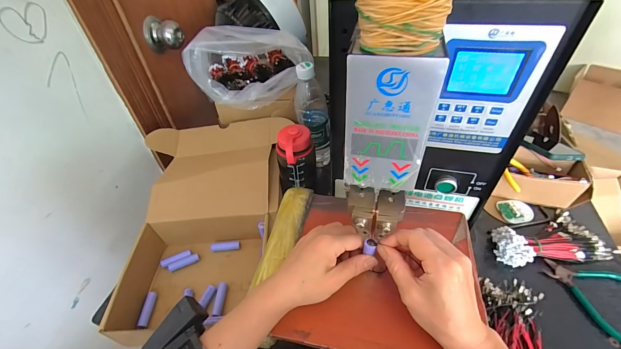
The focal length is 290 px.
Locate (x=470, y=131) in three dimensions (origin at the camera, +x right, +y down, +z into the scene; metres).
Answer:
(0.198, -0.053, 0.356)

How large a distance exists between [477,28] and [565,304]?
0.423 metres

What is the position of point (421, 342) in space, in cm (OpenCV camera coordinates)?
(11.0, 16.7, 28.6)

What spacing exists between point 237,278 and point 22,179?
1.159 ft

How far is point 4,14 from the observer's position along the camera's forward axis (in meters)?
0.392

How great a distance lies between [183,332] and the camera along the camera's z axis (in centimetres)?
29.1

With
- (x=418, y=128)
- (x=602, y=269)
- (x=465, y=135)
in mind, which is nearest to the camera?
(x=418, y=128)

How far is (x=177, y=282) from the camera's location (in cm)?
47.8

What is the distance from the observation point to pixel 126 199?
620 mm

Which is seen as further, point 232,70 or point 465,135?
point 232,70

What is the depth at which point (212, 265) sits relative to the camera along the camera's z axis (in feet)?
1.639

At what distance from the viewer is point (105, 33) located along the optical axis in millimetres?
525

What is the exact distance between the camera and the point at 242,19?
771 mm

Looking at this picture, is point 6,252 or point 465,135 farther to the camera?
point 6,252

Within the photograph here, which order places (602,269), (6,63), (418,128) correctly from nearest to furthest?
(418,128)
(6,63)
(602,269)

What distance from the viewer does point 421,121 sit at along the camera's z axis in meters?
0.224

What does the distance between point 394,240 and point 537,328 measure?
0.288 meters

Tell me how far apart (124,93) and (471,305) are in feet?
2.200

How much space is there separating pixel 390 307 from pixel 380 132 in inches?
7.70

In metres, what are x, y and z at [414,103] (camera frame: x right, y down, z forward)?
(0.077, -0.053, 0.215)

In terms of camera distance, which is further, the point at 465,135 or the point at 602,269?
the point at 602,269

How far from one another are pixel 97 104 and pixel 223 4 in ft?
1.457

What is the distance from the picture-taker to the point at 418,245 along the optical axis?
27.2 cm
